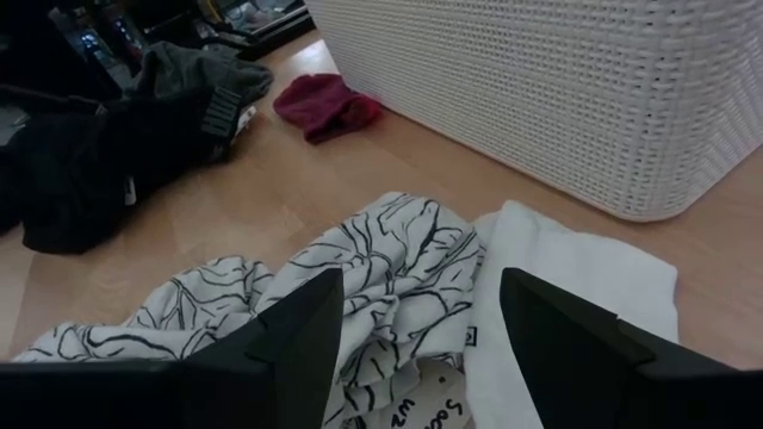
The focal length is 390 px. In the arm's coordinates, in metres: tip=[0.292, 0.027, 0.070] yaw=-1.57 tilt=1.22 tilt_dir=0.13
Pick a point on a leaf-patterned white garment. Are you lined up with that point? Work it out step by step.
Leaf-patterned white garment: at (403, 249)
Where the gripper would land if lowered straight down: (466, 378)
Offset right in the image ≈ -0.016 m
Offset up in the image ≈ 0.048 m
Image right, in the arm's axes = (cos(yaw), sin(yaw)) = (cos(-1.57), sin(-1.57)) = (0.001, -1.000)
Image up, in the arm's axes = (-sin(yaw), cos(yaw)) = (1.000, 0.001)
Move = offset right * image right + offset up * image up = -0.016 * (0.001, -1.000) + 0.048 * (1.000, 0.001) = (0.048, 0.016) m
New position = tip + move = (0.292, 0.027) + (0.048, 0.016) = (0.340, 0.043) m
Length of the move = sqrt(0.048^2 + 0.016^2) = 0.051 m
Lined up (within 0.02 m)? 0.051 >= 0.02, so no
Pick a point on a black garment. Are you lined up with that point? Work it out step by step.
Black garment: at (78, 154)
Where the gripper would land if lowered straight down: (466, 378)
Offset right in the image ≈ -0.295 m
Offset up in the image ≈ 0.213 m
Image right, in the arm's axes = (cos(yaw), sin(yaw)) = (cos(-1.57), sin(-1.57)) = (0.001, -1.000)
Image up, in the arm's axes = (-sin(yaw), cos(yaw)) = (1.000, 0.001)
Move = offset right * image right + offset up * image up = -0.295 * (0.001, -1.000) + 0.213 * (1.000, 0.001) = (0.213, 0.295) m
New position = tip + move = (0.292, 0.027) + (0.213, 0.295) = (0.505, 0.322) m
Length of the move = sqrt(0.213^2 + 0.295^2) = 0.364 m
Lined up (within 0.02 m)? 0.364 >= 0.02, so no
